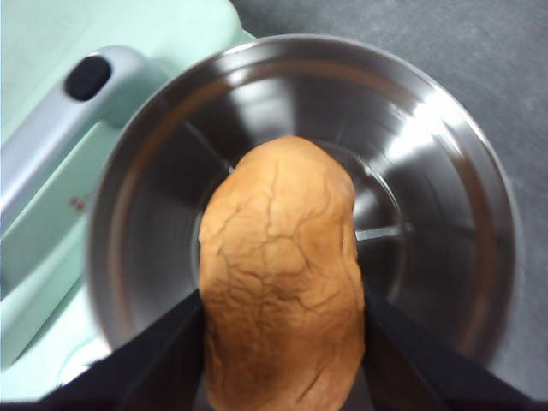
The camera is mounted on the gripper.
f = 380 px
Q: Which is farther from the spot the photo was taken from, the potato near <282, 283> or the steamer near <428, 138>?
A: the steamer
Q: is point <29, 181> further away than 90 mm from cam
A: yes
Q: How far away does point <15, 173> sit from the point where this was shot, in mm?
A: 161 mm
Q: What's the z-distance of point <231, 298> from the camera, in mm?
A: 106 mm
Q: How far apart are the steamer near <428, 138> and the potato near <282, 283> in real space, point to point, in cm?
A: 8.8 cm
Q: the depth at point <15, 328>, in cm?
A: 19.7 cm
